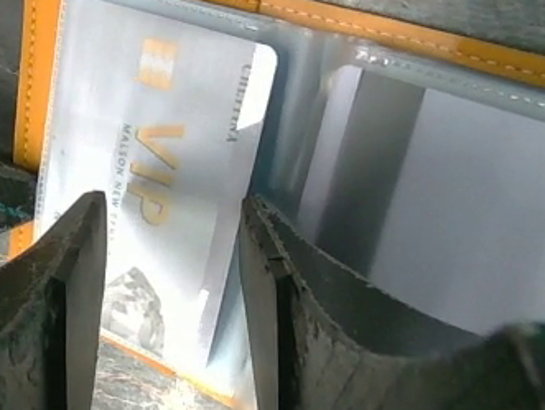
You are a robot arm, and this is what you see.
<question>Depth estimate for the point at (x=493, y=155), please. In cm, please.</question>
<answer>13.6</answer>
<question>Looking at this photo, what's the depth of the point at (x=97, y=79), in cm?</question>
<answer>15.0</answer>
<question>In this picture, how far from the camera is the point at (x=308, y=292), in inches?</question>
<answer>3.6</answer>
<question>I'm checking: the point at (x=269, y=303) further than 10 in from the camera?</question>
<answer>no</answer>
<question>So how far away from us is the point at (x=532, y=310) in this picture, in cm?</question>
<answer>14.2</answer>
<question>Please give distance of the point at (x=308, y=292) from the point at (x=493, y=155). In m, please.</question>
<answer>0.062</answer>
